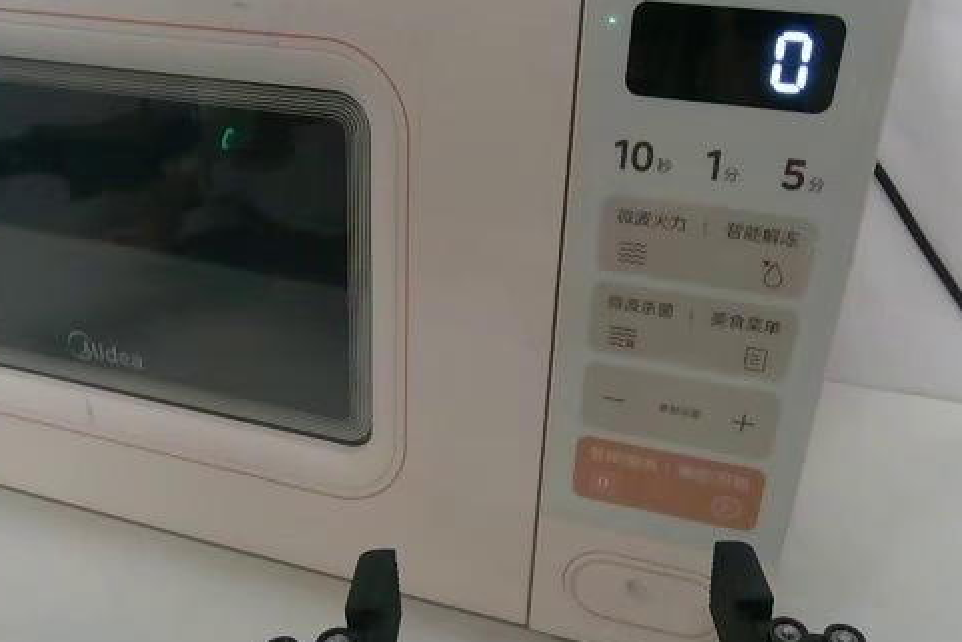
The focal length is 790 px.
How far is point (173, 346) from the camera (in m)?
0.303
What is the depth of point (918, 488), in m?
0.425
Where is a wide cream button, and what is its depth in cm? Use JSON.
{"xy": [650, 582], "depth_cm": 27.1}
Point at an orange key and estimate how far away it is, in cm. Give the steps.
Location: (670, 484)
Edge pixels: (577, 466), (759, 502)
Span in pixels = √((759 − 577)² + (502 − 466)²) = 186 px
Real span ≈ 5.9 cm
Depth = focal length × real span ÷ span in pixels = 790 × 5.9 ÷ 186 = 25.1 cm
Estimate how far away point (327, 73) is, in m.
0.239
